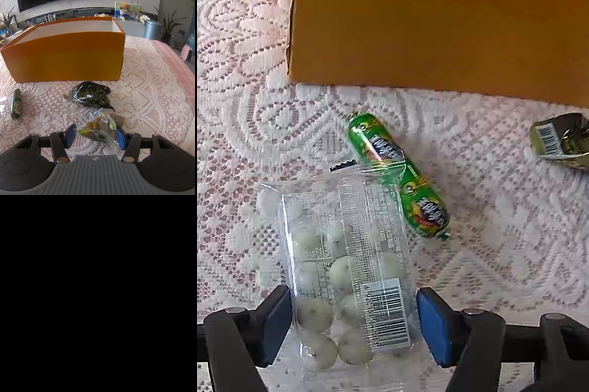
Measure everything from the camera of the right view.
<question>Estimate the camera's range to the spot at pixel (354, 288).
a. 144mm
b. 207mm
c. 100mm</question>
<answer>a. 144mm</answer>
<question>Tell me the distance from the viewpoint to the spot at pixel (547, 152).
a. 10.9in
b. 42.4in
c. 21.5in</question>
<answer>a. 10.9in</answer>
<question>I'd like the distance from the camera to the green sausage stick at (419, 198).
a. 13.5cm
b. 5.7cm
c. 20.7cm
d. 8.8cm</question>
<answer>c. 20.7cm</answer>
